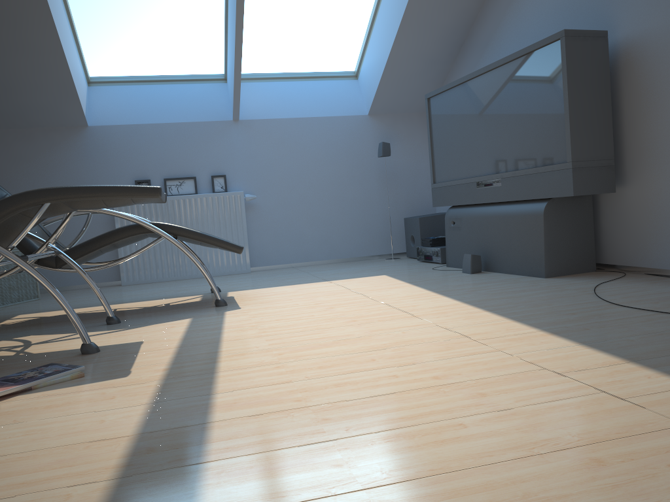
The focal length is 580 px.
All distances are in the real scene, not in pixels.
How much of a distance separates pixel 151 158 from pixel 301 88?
1.69 meters

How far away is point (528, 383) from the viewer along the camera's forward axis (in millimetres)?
1578

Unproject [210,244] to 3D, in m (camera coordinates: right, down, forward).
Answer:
(-0.77, -0.04, 3.59)

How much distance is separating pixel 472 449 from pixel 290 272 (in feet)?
13.8

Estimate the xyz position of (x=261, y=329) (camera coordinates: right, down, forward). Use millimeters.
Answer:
(-339, 363, 2669)

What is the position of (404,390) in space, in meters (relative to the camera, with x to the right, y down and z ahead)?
(0.19, 0.39, 1.60)

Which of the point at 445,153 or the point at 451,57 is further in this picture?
the point at 451,57

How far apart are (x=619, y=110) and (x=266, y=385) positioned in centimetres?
289

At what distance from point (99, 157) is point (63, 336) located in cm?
292

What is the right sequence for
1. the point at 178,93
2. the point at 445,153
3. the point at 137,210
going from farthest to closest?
the point at 178,93 → the point at 137,210 → the point at 445,153

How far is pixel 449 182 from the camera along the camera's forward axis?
15.3 ft

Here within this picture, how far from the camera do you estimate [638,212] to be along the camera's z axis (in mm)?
3430

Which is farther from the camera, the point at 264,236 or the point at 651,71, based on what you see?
the point at 264,236

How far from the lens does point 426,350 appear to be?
2.03m

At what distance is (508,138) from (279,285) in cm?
194

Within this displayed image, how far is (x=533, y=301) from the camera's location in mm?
2821

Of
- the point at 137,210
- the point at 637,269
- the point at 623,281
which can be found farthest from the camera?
the point at 137,210

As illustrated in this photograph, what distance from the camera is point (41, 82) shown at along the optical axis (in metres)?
4.79

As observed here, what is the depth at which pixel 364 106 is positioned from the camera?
606 cm

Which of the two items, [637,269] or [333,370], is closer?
[333,370]

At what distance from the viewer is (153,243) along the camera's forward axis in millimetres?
3495

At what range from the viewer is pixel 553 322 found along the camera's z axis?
2.32m

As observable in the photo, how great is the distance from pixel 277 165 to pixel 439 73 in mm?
1823
